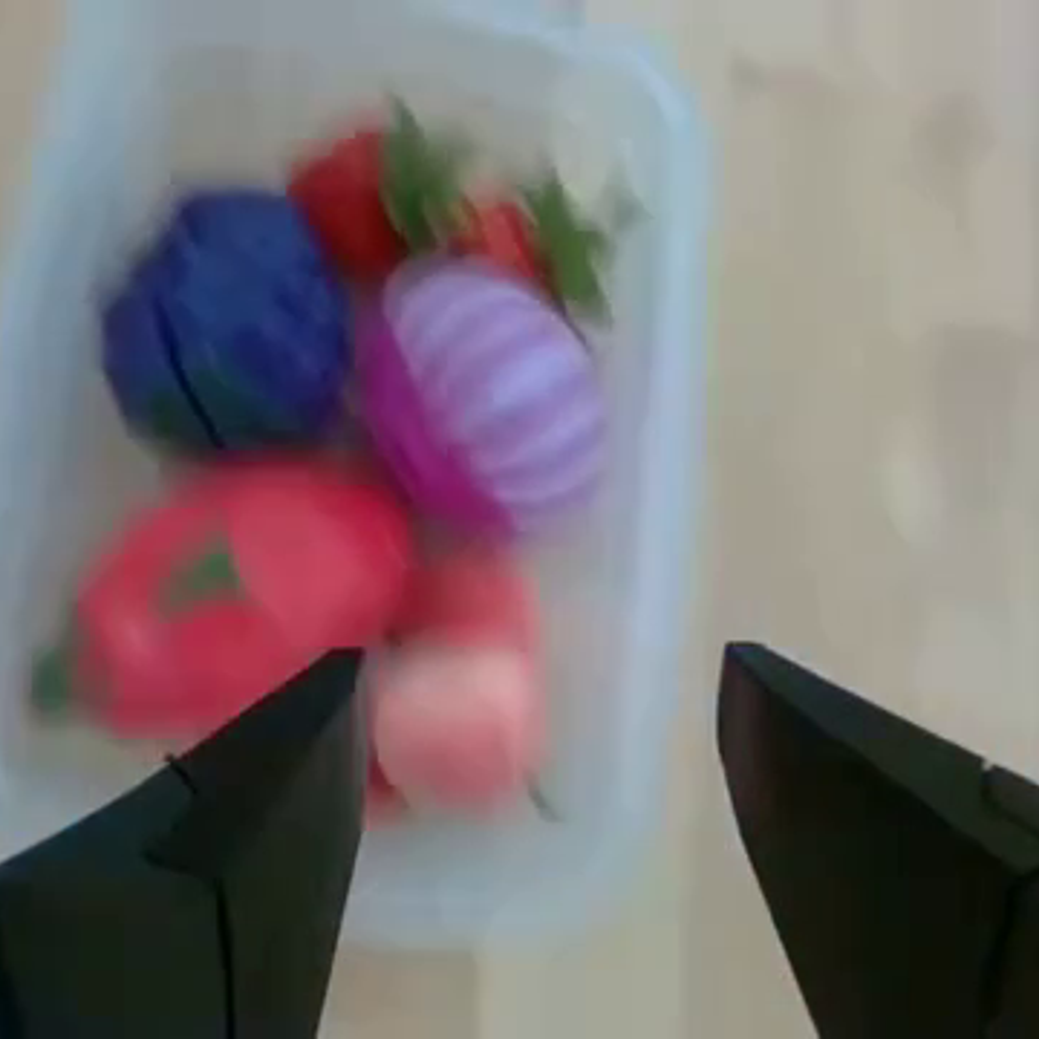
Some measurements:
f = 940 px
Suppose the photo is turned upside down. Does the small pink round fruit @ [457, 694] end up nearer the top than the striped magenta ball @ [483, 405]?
yes
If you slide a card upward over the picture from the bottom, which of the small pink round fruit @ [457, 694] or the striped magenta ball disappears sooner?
the small pink round fruit
